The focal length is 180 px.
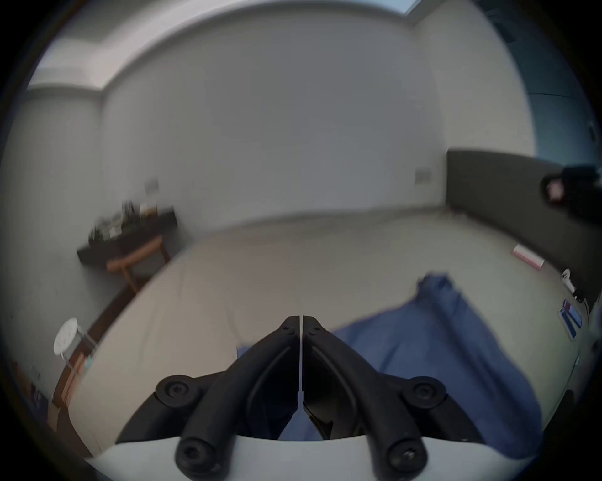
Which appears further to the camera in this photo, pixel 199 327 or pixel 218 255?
pixel 218 255

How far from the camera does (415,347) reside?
0.285 m

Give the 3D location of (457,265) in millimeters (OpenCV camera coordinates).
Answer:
(596, 91, 505)

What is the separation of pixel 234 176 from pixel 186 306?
0.928 m

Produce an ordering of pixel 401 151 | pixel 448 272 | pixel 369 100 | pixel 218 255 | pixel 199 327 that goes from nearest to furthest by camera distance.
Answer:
pixel 199 327, pixel 448 272, pixel 218 255, pixel 369 100, pixel 401 151

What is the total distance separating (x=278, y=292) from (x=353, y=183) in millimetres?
953

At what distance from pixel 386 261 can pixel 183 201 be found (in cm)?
141.4

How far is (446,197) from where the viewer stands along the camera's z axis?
1151 millimetres

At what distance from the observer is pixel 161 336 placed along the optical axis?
358 mm

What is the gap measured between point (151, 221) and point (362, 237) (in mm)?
1341

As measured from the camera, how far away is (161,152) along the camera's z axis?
39.42 inches

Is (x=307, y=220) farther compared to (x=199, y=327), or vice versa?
(x=307, y=220)

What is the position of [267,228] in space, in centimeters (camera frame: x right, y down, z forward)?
(-21.1, -8.4, 110.5)

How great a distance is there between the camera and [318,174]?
44.99 inches

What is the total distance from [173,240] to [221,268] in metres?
0.993

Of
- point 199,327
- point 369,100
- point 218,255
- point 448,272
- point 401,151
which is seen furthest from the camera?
point 401,151

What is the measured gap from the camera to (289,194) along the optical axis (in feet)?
3.918

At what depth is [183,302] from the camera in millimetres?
503

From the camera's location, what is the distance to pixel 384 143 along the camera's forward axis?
1.053 meters

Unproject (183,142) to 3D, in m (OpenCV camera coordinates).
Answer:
(-0.867, -0.732, 0.994)

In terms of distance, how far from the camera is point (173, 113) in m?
0.887

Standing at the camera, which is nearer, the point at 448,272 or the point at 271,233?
the point at 448,272

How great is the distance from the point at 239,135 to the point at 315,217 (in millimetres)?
776
